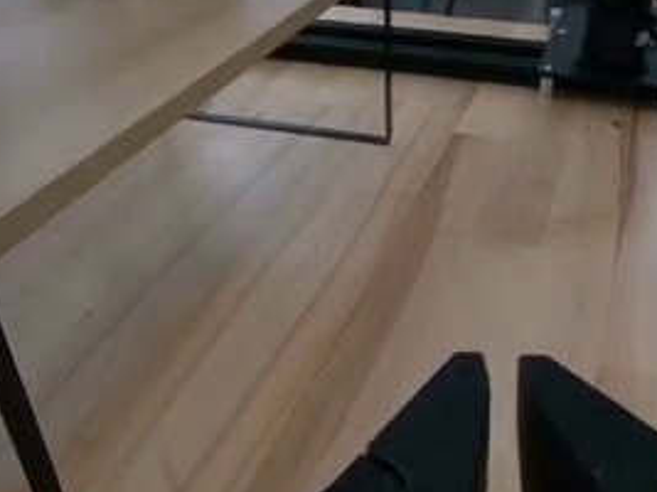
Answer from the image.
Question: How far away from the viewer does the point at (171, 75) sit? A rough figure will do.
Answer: 0.37 m

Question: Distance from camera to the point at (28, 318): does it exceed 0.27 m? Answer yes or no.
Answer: Yes

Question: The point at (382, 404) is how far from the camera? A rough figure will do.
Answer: 0.40 m

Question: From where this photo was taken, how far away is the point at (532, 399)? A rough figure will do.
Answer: 0.09 m

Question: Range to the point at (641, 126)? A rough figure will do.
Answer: 0.66 m

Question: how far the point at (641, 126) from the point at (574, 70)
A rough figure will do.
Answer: 0.08 m

